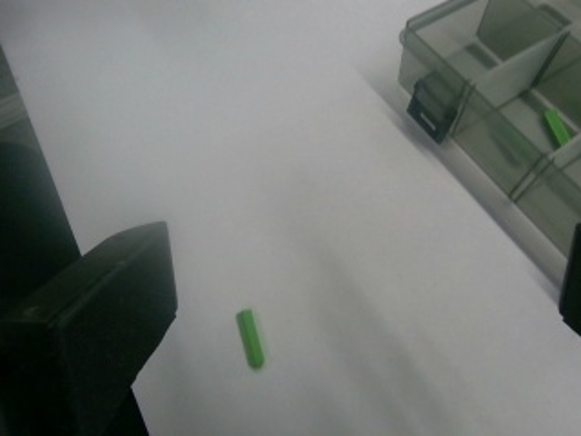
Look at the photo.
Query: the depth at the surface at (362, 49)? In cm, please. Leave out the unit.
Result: 24.6
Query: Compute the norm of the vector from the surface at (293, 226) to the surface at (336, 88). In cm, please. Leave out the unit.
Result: 9.3
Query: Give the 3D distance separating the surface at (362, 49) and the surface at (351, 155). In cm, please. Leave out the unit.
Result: 7.9
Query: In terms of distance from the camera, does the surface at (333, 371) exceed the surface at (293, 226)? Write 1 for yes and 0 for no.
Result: 0
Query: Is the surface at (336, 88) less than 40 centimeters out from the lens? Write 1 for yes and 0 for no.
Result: 1
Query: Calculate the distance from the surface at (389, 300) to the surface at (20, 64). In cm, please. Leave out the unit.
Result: 27.3
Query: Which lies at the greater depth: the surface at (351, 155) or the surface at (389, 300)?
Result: surface at (351, 155)
